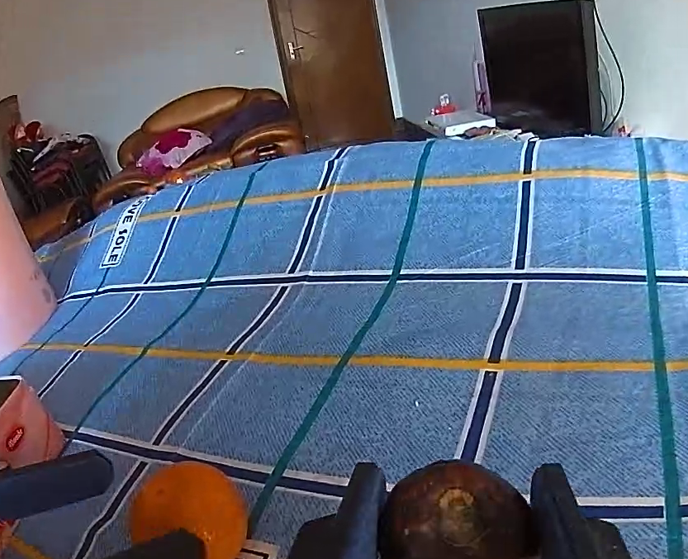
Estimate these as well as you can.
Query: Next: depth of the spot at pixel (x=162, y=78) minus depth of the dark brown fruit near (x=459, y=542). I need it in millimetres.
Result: by 3776 mm
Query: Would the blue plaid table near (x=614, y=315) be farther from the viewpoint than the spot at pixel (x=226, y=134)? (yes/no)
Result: no
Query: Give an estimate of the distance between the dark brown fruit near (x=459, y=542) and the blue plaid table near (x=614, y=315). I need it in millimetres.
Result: The distance is about 184 mm.
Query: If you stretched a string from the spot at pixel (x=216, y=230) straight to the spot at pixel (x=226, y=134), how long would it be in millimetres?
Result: About 3235 mm apart.
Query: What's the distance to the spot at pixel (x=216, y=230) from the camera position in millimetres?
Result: I'd estimate 420 mm.
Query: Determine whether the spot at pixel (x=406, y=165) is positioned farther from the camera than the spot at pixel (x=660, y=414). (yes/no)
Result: yes
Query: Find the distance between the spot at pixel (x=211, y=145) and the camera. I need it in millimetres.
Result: Roughly 3384 mm.
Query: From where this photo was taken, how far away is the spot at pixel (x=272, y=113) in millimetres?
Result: It's roughly 3494 mm from the lens.
